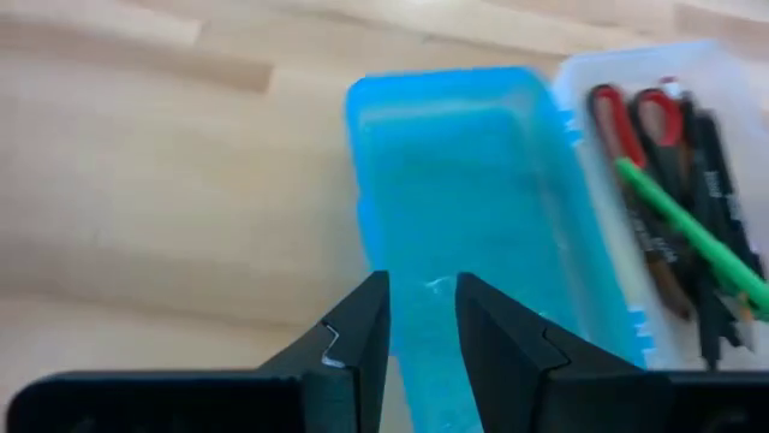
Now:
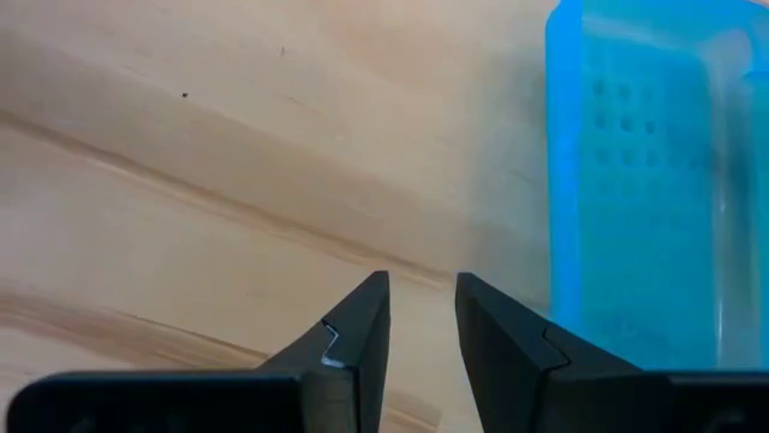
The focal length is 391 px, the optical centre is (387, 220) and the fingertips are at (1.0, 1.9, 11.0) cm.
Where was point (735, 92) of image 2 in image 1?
[540, 129]
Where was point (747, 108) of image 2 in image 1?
[556, 138]
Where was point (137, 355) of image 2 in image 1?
out of view
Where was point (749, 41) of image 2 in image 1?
[533, 93]
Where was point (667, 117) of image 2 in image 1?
[485, 161]
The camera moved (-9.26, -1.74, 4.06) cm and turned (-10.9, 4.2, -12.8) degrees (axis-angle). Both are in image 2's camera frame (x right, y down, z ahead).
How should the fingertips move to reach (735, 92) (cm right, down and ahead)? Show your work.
Same point in image 1: (540, 129)
Lens distortion: small
Without the rotation = (540, 129) rotated by (10.9, -4.2, 12.8) degrees = (540, 86)
Parallax in x = 540 - 735 = -195 px
Pixels from centre = 540 - 387 = 153 px
Depth = (focal length × move right - pixels from centre × move ahead) / parallax = (391 × (-9.26) - 153 × 4.06) / (-195) = (-3620.66 - 621.18) / (-195) = -4241.84 / (-195) = 21.8 cm
Right of the camera ≈ 19.7 cm
Down from the camera ≈ -7.2 cm
Offset = (right, down, depth) - fingertips = (19.7, -7.2, 21.8) - (1.0, 1.9, 11.0) = (18.7, -9.1, 10.8) cm
Between the fingers? no
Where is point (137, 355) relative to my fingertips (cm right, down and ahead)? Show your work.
Same point in image 1: out of view, so can't triangulate
Depth ≈ 15.2 cm
Right of the camera ≈ -9.9 cm
Down from the camera ≈ 5.3 cm
Offset = (right, down, depth) - fingertips = (-9.9, 5.3, 15.2) - (1.0, 1.9, 11.0) = (-10.9, 3.4, 4.2) cm
Between the fingers? no
